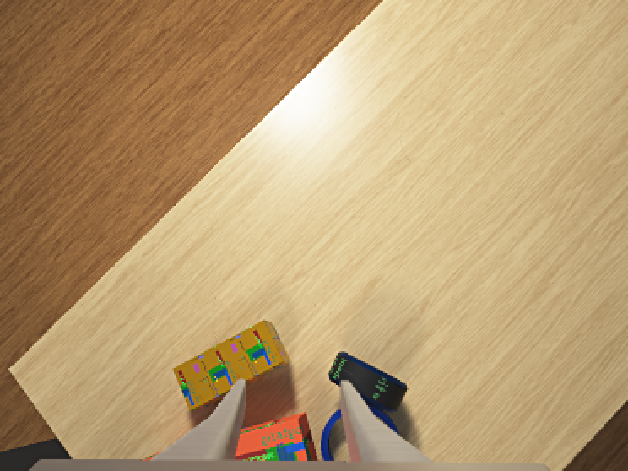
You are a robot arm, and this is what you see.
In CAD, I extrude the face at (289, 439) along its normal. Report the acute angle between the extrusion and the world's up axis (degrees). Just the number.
0
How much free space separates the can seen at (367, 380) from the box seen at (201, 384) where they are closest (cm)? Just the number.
5
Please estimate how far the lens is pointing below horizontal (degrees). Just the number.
72
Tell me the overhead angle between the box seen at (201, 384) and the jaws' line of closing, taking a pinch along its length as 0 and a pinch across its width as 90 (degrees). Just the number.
28
